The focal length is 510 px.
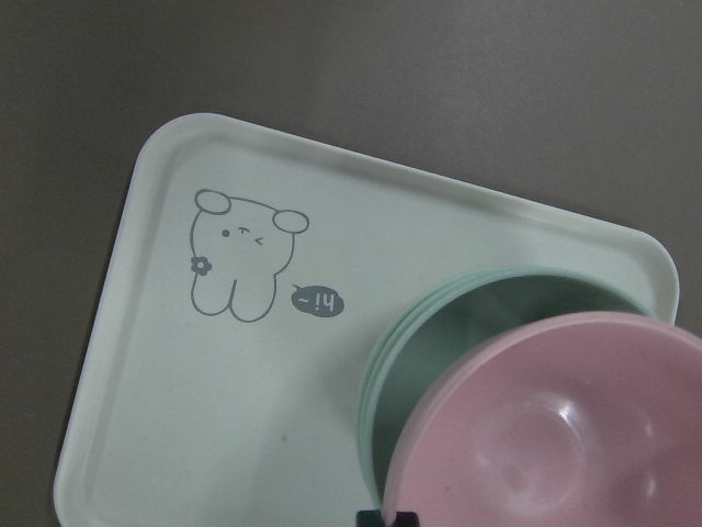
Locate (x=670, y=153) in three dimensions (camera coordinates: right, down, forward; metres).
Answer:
(0.195, -0.069, 0.310)

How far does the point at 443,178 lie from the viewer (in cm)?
27.8

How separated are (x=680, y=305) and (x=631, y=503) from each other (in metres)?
0.160

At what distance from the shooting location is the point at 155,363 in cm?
25.5

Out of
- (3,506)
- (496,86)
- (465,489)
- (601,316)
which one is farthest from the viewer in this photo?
(496,86)

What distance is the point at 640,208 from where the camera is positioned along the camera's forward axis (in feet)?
1.006

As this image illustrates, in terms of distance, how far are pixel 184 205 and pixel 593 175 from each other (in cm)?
23.3

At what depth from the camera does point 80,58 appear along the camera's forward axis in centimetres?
25.3

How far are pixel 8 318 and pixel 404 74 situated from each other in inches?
9.38

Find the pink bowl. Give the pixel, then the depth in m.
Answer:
(548,428), 0.207 m

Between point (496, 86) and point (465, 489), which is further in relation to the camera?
point (496, 86)

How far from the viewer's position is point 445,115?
285 mm

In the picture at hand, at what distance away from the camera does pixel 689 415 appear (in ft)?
0.616

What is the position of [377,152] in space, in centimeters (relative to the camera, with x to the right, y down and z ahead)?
(1.4, -6.2, 27.8)

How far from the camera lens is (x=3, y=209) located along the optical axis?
247 millimetres

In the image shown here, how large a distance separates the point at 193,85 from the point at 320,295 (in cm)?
12.7

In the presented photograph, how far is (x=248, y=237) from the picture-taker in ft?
0.866

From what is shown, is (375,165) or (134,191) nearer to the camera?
(134,191)
